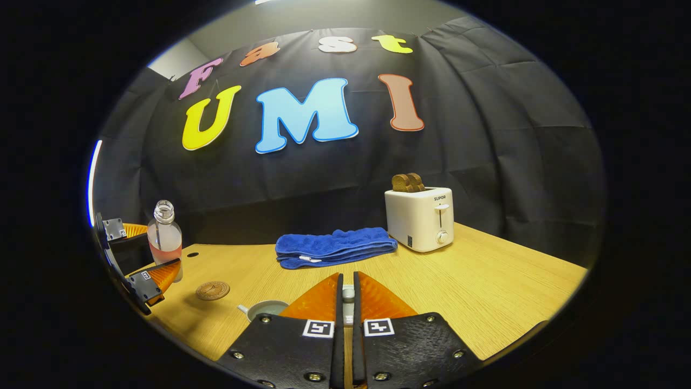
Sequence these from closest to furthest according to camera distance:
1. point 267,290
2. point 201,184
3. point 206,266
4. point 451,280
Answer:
1. point 451,280
2. point 267,290
3. point 206,266
4. point 201,184

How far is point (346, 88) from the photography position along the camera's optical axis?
59.5 cm

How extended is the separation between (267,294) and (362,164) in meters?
0.526

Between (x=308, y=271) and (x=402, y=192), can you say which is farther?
(x=402, y=192)

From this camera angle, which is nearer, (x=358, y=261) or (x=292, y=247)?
(x=358, y=261)

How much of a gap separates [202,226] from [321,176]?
59.5 centimetres

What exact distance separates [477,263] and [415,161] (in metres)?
0.487

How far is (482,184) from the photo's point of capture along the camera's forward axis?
546 millimetres

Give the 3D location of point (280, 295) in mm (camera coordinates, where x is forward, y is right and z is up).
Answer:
(259, -123, -214)

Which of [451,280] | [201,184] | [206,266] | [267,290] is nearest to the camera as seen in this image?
[451,280]

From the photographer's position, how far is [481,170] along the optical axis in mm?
543

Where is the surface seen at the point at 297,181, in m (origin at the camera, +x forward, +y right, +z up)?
(0.588, -0.169, 0.053)

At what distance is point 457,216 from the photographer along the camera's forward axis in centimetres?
60.8

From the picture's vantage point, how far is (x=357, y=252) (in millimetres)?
417

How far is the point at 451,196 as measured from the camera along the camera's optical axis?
36.3 cm

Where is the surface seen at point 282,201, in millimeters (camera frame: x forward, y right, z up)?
(588, -225, -26)

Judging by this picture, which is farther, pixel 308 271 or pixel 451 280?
pixel 308 271

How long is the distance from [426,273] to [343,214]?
382mm

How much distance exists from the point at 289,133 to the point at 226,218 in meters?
0.454

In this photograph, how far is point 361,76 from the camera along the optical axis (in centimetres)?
60.1

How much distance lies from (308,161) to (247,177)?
243 mm

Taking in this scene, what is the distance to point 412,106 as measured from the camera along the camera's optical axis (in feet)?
2.046

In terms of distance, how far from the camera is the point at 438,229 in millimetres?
358
